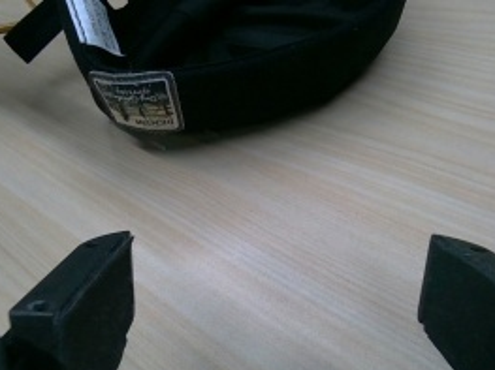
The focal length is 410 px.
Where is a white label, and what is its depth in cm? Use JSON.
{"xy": [100, 38], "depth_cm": 17.2}
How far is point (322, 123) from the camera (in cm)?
20.3
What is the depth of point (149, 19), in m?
0.245
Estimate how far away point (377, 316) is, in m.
0.136
